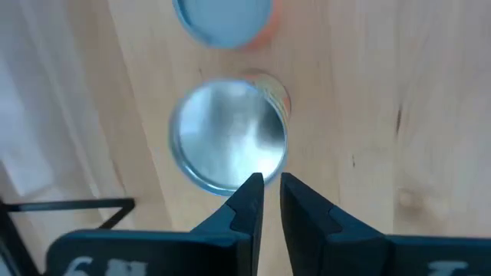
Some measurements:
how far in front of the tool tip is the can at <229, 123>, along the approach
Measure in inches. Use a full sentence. The approach-axis offset between the TCP and the can at <229, 123> is 1.5 in.
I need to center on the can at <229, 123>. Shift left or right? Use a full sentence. Compared with the jaws, the can at <229, 123> is off to the left.
